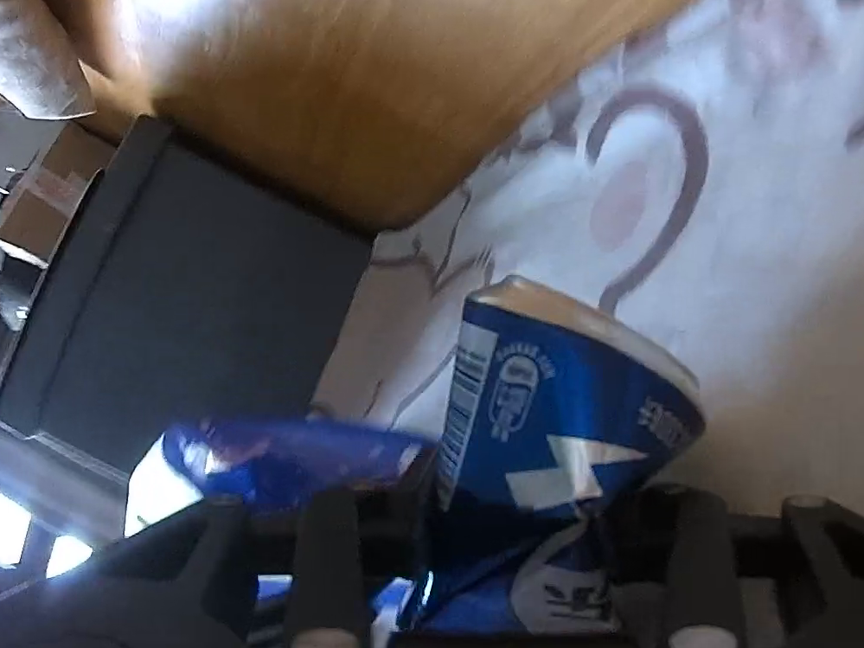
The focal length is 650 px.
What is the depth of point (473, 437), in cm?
10.1
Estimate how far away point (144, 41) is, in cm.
45.9
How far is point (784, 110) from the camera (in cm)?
18.8
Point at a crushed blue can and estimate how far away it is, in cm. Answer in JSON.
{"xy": [566, 409], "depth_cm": 9.6}
